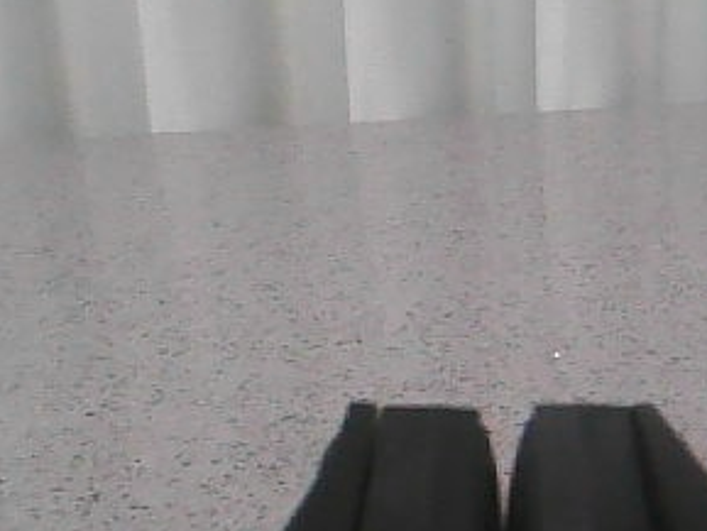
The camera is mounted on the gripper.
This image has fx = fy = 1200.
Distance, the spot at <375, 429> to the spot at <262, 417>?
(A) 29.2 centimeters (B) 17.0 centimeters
A
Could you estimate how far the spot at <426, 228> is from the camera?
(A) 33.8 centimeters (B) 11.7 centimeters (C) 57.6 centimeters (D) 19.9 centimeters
C
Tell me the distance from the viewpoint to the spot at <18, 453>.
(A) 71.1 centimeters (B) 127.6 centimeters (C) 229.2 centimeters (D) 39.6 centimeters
D
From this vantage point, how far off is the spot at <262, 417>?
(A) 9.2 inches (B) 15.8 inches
B
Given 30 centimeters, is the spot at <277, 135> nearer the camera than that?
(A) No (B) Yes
A
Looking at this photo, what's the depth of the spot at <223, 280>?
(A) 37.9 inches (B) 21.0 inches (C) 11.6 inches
B
